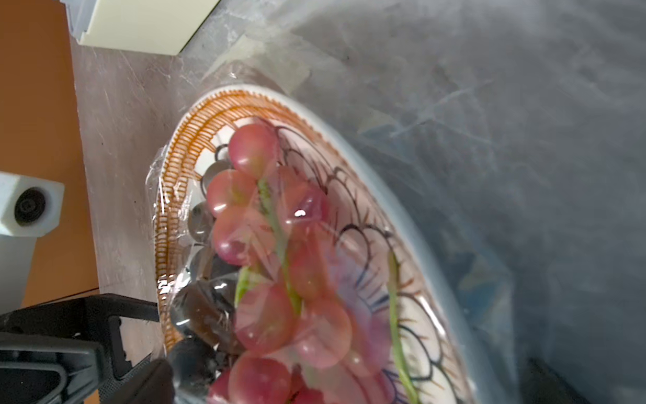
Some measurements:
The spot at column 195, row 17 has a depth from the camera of 21.3 centimetres.
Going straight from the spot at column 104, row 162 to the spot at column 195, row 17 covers 35.5 centimetres.
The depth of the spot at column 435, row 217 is 11.4 centimetres.
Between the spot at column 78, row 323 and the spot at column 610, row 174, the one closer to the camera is the spot at column 610, row 174.
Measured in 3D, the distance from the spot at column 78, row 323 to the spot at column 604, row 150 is 28.8 centimetres.
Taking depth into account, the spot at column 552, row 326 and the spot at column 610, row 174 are 4.0 centimetres apart.
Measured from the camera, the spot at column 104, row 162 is 49.0 centimetres away.
